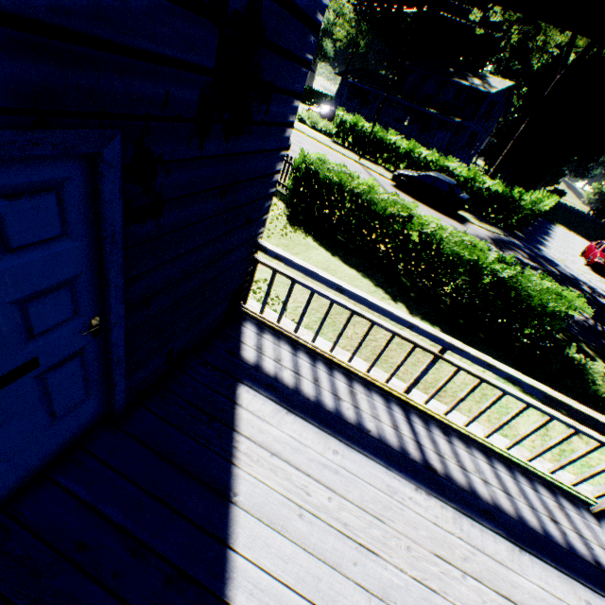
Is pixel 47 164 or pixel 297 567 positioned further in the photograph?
pixel 297 567

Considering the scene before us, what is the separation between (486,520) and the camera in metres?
2.95

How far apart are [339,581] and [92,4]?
3428 millimetres

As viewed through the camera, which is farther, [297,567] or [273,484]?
[273,484]

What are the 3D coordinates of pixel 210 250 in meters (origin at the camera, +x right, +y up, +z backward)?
(-0.80, 0.45, -2.62)

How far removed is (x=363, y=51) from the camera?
76188 mm

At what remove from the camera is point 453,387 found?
5.87 meters

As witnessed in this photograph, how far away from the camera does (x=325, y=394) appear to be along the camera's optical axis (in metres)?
3.50

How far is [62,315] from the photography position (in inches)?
65.4

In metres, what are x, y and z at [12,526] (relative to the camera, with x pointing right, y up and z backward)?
(-1.81, -1.40, -1.89)

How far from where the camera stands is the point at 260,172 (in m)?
2.76

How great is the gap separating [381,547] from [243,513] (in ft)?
3.83

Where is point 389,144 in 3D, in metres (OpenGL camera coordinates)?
(6.80, 12.32, -23.53)

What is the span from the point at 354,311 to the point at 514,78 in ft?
301

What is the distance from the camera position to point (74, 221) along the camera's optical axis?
1.46 m

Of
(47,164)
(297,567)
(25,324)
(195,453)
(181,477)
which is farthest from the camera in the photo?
(195,453)

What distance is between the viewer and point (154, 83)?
1.39m

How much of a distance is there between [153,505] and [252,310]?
2.32 m

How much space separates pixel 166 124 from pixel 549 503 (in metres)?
5.00

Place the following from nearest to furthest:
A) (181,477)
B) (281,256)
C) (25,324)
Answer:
(25,324) < (181,477) < (281,256)

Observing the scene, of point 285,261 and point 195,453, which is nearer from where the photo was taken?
point 195,453

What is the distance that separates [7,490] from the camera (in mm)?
1913

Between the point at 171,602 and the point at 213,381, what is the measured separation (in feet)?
5.41
